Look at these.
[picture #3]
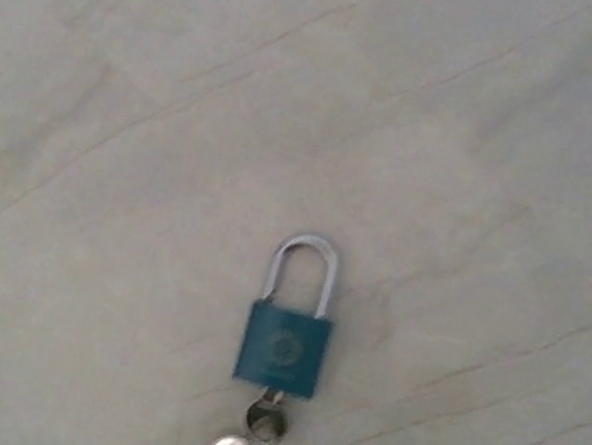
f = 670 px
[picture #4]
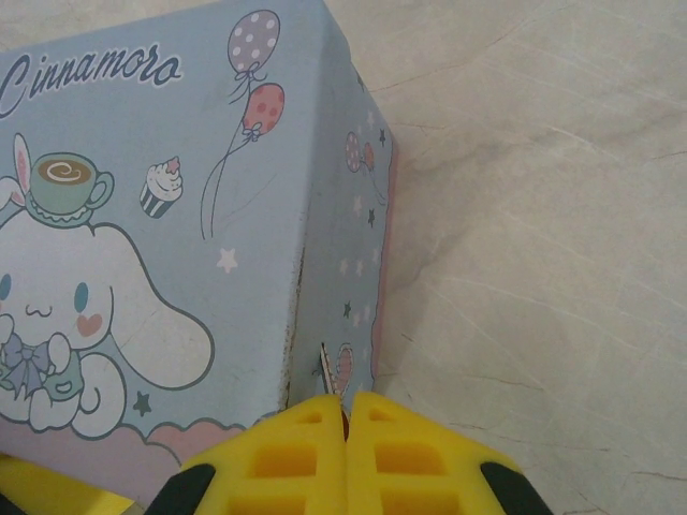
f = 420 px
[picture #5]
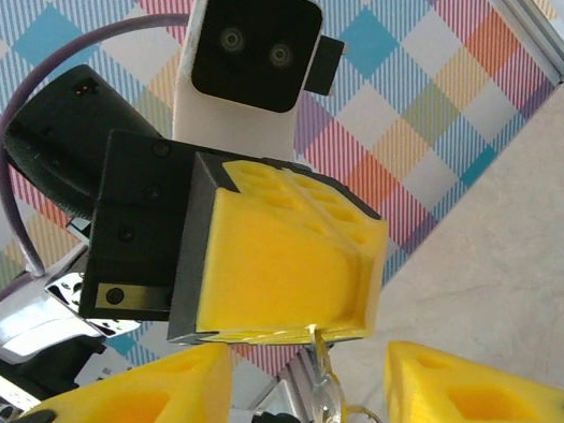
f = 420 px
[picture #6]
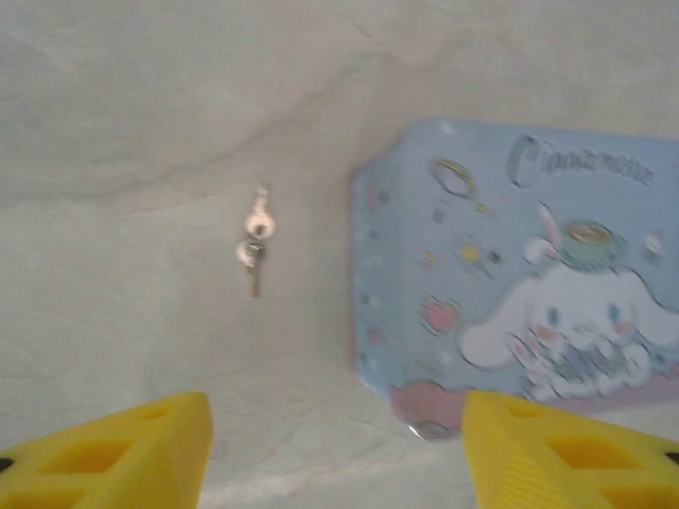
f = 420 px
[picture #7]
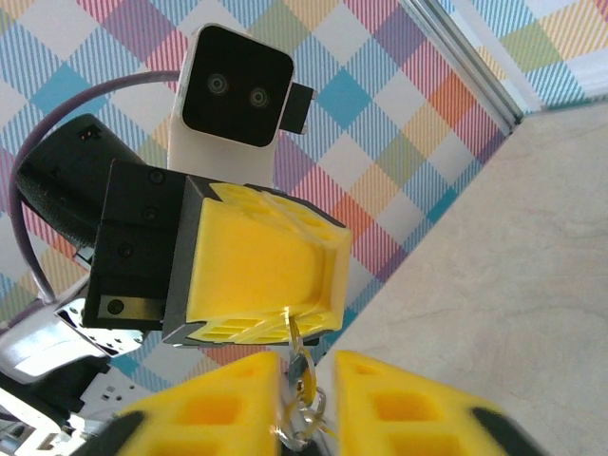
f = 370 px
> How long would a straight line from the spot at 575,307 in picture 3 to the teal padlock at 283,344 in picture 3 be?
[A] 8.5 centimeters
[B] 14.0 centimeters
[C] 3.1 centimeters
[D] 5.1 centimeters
[A] 8.5 centimeters
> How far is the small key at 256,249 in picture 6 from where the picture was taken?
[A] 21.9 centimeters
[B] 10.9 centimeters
[A] 21.9 centimeters
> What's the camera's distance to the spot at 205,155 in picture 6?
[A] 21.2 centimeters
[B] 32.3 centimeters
[A] 21.2 centimeters
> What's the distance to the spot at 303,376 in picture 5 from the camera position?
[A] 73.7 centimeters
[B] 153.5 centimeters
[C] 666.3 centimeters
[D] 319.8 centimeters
[A] 73.7 centimeters
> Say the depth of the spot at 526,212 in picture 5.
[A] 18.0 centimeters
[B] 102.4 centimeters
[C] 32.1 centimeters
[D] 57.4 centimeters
[D] 57.4 centimeters
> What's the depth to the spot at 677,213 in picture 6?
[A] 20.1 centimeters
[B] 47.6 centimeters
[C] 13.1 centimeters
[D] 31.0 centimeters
[A] 20.1 centimeters
